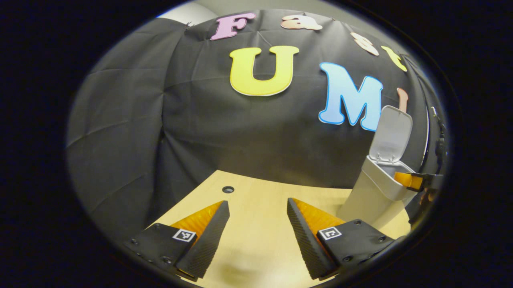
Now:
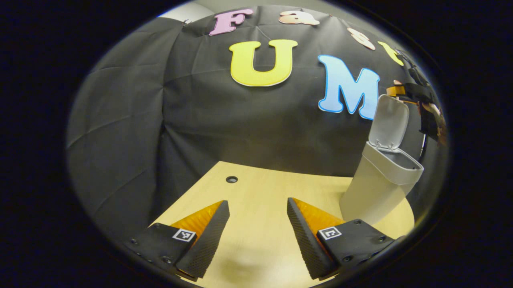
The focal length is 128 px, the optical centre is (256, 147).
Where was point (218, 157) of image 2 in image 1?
[216, 166]
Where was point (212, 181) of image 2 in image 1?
[209, 189]
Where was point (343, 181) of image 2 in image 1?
[342, 193]
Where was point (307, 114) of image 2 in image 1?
[307, 125]
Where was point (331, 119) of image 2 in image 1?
[332, 130]
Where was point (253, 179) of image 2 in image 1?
[250, 189]
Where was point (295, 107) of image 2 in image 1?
[295, 118]
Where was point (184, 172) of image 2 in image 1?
[182, 179]
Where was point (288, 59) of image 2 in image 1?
[289, 67]
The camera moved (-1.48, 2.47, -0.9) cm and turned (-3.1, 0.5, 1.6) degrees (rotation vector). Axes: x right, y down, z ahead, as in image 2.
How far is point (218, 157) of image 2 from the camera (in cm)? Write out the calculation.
Match in image 1: (216, 166)
Lens distortion: small
With the camera's turn undone = (216, 166) rotated by (3.1, -0.5, -1.6) degrees = (215, 160)
Parallax in x = 215 - 218 = -3 px, too small to triangulate
Estimated depth ~ 71.0 cm
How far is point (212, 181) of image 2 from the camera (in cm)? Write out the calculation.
Match in image 1: (209, 189)
Lens distortion: too large to triangulate
Estimated depth ~ 54.9 cm
